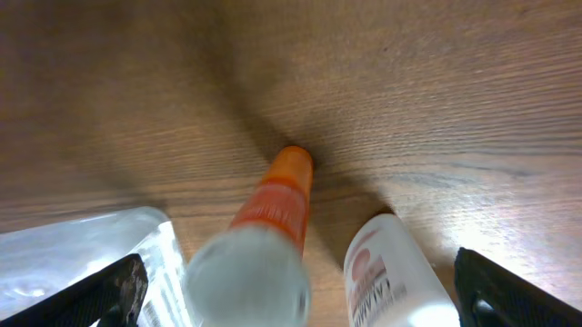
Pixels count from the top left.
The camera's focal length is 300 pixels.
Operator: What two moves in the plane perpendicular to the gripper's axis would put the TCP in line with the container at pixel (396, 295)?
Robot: 1.9 inches right; 1.5 inches down
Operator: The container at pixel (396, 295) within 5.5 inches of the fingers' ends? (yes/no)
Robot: Yes
